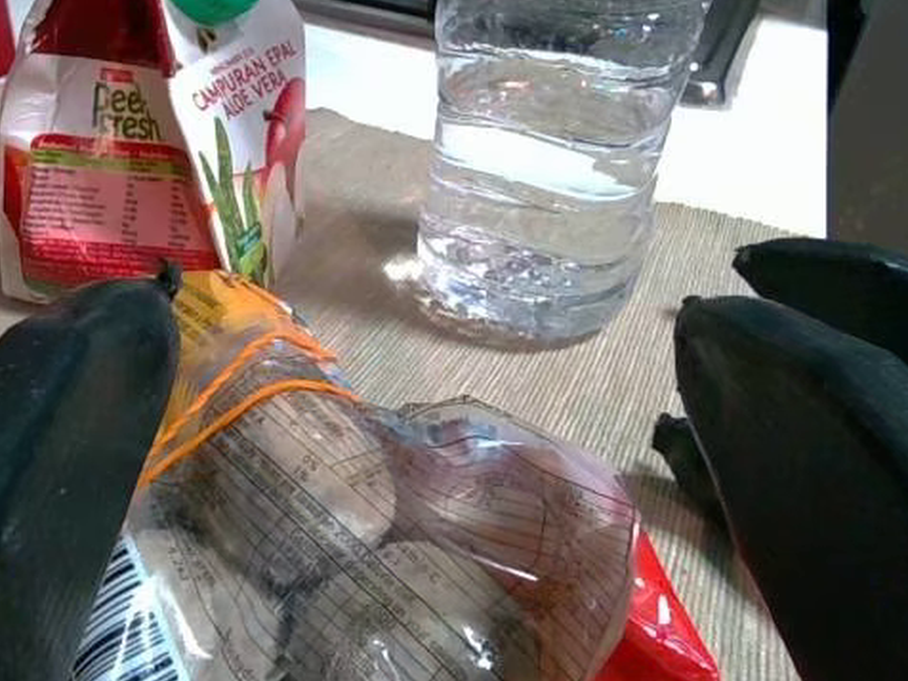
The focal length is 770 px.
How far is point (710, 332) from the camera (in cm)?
9.0
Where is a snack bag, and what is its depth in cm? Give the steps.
Location: (153, 113)
Opposite edges: (17, 57), (303, 63)
Size in pixels = sqrt((303 - 17)**2 + (63 - 57)**2) = 286 px
True size ~ 7.2 cm
Depth = focal length * true size / size in pixels = 770 * 7.2 / 286 = 19.4 cm
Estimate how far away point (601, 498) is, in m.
0.113
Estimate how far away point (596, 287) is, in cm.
19.7
